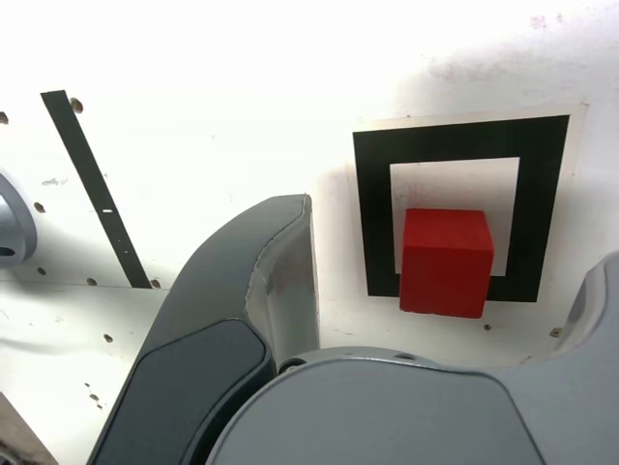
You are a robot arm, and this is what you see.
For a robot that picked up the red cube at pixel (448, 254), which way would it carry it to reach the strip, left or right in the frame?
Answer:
left
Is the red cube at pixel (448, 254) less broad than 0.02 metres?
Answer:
No.
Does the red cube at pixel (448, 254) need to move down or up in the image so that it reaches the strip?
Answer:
up
